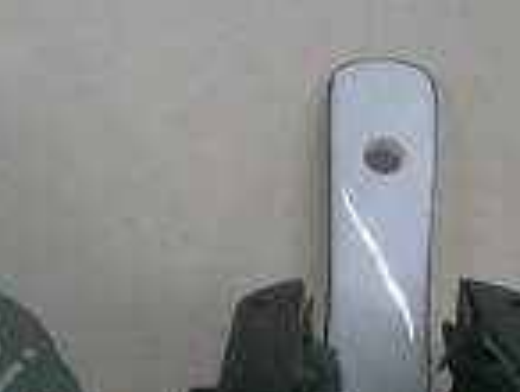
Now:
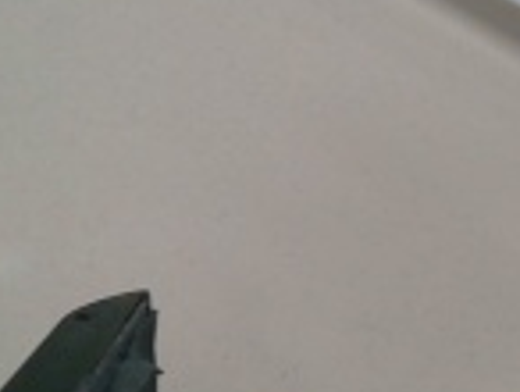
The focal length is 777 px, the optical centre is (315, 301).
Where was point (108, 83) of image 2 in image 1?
out of view
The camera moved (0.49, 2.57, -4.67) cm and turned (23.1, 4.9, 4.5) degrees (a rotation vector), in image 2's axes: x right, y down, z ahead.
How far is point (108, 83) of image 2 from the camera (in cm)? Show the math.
Same point in image 1: out of view, so can't triangulate
Depth by eye ≈ 21.6 cm
